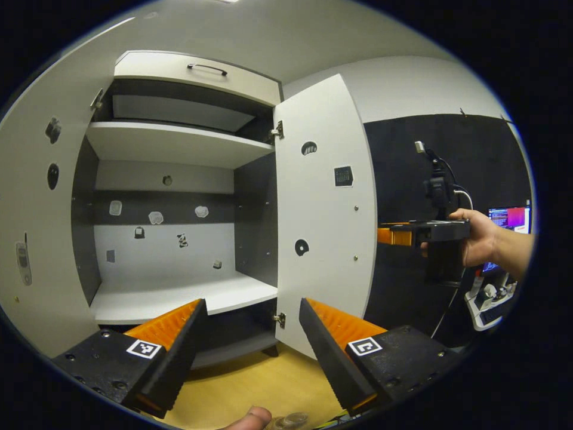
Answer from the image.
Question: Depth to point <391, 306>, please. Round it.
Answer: 38 inches.

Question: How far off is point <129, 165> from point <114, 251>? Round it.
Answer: 12 inches.

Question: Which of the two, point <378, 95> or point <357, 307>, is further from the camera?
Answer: Point <378, 95>.

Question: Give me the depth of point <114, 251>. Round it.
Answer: 14 inches.

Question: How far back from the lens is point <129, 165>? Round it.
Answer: 16 inches.

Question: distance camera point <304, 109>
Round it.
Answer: 16 inches.

